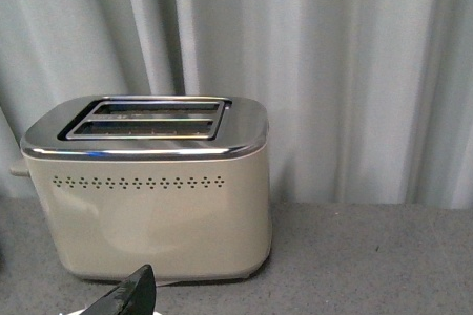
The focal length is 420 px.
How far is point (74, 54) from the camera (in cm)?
52.5
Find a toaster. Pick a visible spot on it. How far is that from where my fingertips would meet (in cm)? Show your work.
Where the fingertips would meet: at (317, 276), depth ≈ 10.0 cm
Toaster: at (156, 182), depth ≈ 40.7 cm
Ahead = object depth − fingertip depth = 40.7 − 10.0 = 30.7 cm
Right of the fingertips ≈ -13.3 cm
Down from the fingertips ≈ -2.3 cm
Total distance = √(ahead² + right² + down²) = √(30.7² + (-13.3)² + (-2.3)²) = 33.5 cm
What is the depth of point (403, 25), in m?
0.519
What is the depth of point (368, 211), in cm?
62.7
